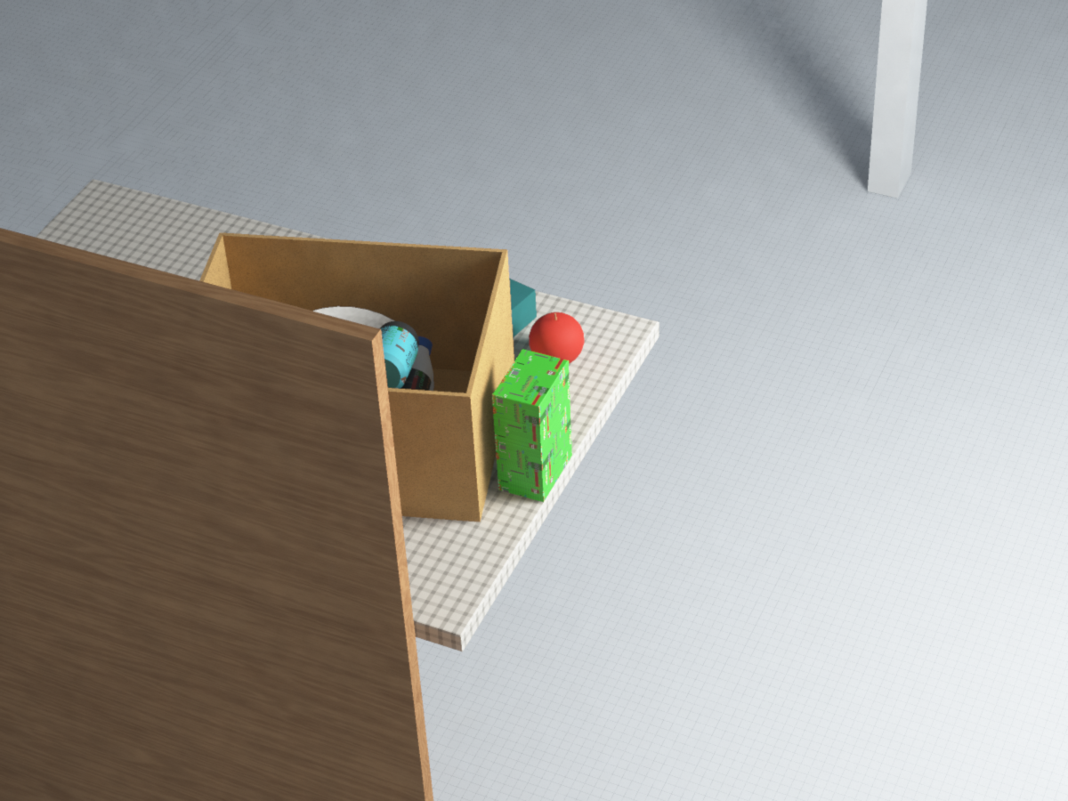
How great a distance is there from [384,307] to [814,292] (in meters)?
1.454

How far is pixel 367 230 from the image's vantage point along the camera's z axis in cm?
446.2

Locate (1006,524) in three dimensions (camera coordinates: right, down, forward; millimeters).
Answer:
(817, 215, 3760)

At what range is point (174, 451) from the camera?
246.1 centimetres

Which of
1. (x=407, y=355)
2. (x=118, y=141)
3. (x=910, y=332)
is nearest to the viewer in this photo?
(x=407, y=355)

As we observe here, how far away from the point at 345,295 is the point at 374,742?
2.186 ft

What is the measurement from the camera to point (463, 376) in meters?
3.065

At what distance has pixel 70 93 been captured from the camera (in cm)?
488.4

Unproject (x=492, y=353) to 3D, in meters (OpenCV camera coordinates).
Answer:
(-0.054, -0.061, 2.857)

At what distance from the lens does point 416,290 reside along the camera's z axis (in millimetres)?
2987

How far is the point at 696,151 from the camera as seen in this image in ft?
15.167

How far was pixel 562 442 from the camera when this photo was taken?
288.2cm

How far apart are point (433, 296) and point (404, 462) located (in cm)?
29.6

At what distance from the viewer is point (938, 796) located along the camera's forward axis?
333.1 cm

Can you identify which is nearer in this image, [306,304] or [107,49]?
[306,304]

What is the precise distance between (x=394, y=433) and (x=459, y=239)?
5.582 feet

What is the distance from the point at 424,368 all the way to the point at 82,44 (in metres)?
2.459

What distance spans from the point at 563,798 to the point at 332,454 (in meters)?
1.184

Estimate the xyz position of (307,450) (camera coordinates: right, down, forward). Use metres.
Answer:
(-0.246, 0.055, 2.359)

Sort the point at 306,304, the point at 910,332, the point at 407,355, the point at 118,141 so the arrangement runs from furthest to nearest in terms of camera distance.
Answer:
the point at 118,141 → the point at 910,332 → the point at 306,304 → the point at 407,355

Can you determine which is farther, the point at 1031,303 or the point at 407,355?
the point at 1031,303

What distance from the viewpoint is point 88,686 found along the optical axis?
2.868 m

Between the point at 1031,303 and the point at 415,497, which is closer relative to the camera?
the point at 415,497
